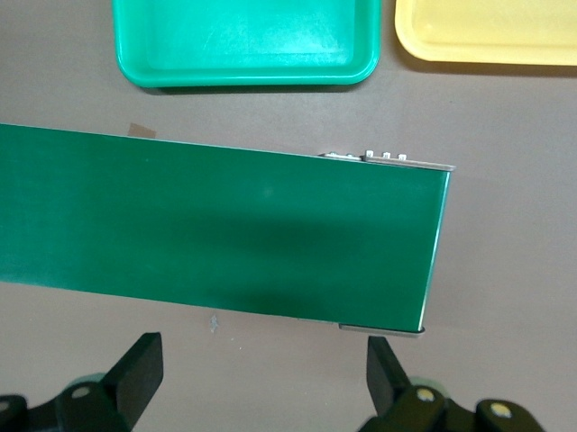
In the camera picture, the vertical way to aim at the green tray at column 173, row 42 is up.
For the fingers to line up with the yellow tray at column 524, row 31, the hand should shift 0.24 m right.
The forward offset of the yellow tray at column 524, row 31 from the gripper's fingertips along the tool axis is 0.19 m.
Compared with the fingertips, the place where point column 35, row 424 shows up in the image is lower.
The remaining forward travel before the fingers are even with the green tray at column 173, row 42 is 0.22 m.
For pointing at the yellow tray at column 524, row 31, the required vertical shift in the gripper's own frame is up.
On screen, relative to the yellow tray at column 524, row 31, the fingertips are lower.
